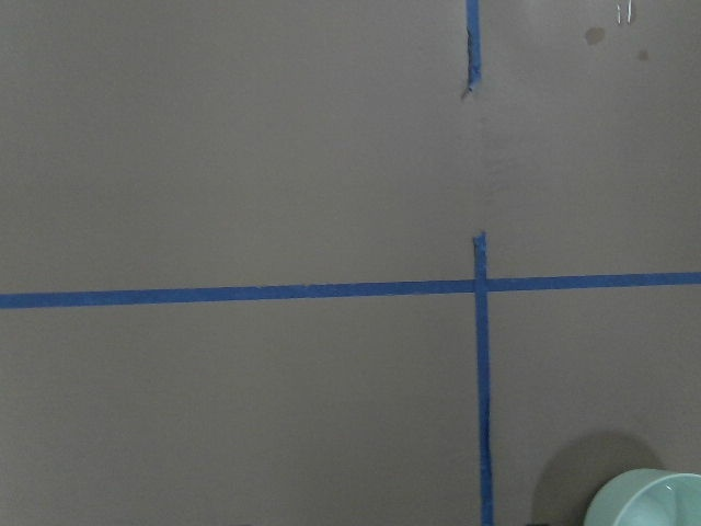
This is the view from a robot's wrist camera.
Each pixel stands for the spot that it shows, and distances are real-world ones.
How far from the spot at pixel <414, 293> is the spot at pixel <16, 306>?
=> 27.4cm
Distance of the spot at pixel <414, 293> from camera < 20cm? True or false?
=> false
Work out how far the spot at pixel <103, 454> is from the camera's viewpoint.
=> 34.3cm
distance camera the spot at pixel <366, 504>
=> 36.6cm
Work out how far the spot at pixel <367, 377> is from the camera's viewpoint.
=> 37.1cm
